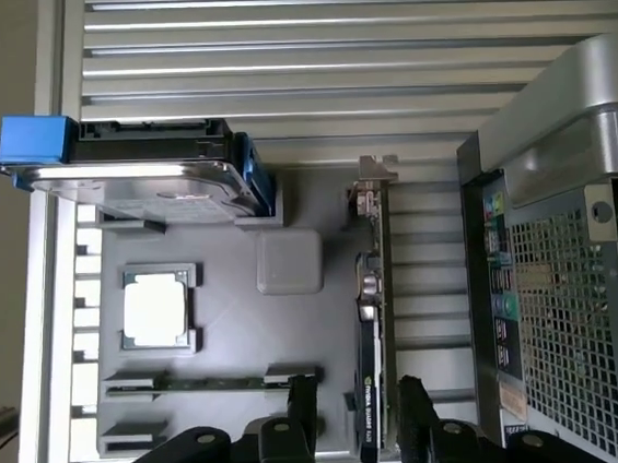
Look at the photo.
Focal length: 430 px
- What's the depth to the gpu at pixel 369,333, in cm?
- The camera sees the gpu at pixel 369,333 at a depth of 24.5 cm.
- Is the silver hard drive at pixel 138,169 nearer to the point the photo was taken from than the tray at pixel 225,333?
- Yep.
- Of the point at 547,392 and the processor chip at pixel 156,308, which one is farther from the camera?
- Of the processor chip at pixel 156,308 and the point at 547,392, the one farther from the camera is the processor chip at pixel 156,308.
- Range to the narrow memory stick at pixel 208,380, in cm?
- Looking through the camera, the narrow memory stick at pixel 208,380 is about 31.0 cm away.
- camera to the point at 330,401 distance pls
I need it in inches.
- The depth of the point at 330,401 is 12.3 in.
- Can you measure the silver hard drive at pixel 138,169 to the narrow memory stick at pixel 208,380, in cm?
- Straight-line distance, the silver hard drive at pixel 138,169 to the narrow memory stick at pixel 208,380: 18.3 cm.
